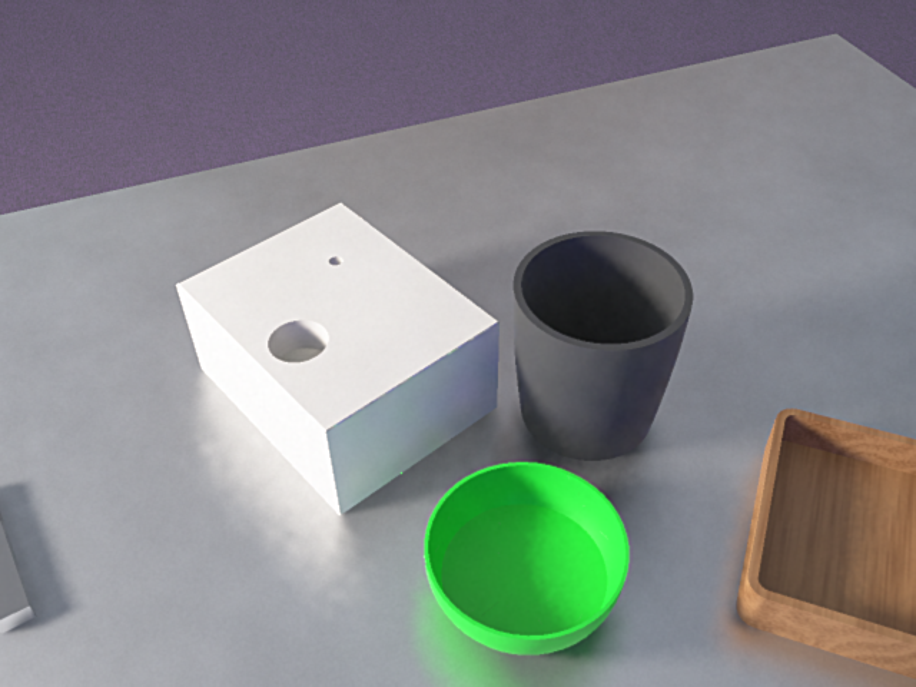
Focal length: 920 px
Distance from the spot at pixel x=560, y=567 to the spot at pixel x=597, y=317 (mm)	102
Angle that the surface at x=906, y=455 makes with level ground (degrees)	90
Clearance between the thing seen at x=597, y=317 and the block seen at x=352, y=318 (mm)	5
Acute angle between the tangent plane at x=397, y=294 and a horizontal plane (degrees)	0
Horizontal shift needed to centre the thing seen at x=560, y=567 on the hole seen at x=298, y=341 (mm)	102
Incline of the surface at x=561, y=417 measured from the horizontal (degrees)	85
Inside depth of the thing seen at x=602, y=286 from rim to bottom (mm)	59
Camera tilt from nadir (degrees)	45
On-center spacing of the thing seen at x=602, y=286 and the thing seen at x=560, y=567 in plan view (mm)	80
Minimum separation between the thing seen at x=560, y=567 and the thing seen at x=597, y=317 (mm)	20
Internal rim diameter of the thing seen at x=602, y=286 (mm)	55
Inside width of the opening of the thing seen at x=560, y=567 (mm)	61
